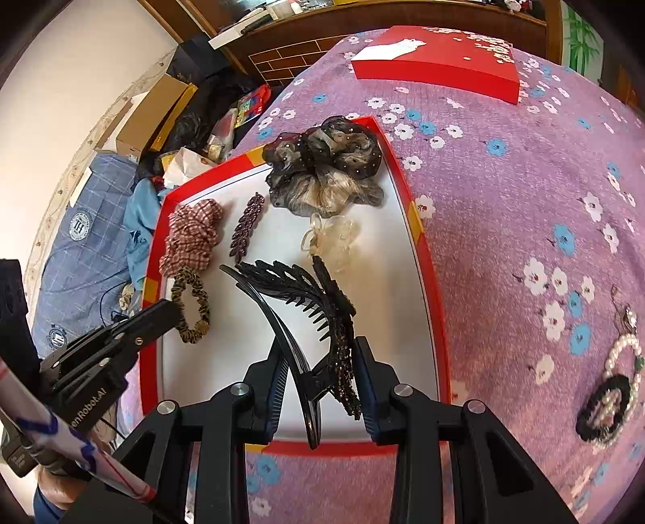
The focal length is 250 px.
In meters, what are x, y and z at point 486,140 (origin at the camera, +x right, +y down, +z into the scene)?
(0.165, -0.136, 0.173)

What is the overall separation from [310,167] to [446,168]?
118 millimetres

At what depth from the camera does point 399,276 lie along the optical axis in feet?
0.533

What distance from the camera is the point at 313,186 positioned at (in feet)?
0.570

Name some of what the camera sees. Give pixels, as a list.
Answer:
- pearl-and-black hair tie (613, 399)
- red tray (423, 226)

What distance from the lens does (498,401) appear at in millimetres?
113

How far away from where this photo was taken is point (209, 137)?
30.25 inches

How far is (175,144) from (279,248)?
82.8 centimetres

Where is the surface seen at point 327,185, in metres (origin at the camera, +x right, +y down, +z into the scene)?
(0.007, -0.069, 0.174)

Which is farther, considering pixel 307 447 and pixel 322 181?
pixel 322 181

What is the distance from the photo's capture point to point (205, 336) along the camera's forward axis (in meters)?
0.200

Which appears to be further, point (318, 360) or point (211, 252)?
point (211, 252)

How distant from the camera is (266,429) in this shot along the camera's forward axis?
6.6cm

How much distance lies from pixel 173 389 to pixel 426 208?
0.935 ft

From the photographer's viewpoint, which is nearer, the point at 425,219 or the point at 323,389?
the point at 323,389

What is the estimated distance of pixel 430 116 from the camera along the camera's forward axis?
0.205 metres

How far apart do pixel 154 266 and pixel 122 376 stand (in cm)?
17.6

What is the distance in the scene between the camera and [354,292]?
0.169 metres
